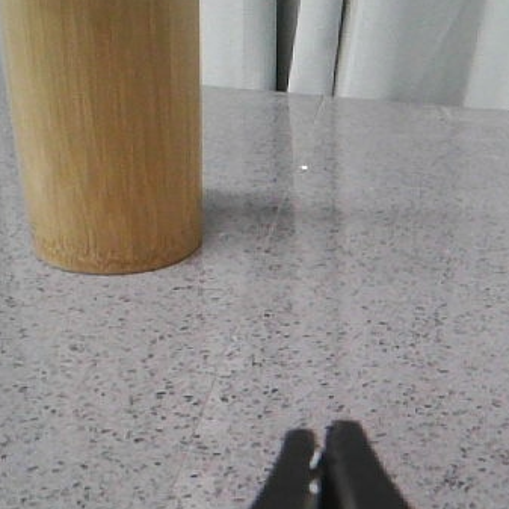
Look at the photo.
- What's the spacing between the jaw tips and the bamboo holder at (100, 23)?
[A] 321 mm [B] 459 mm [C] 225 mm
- C
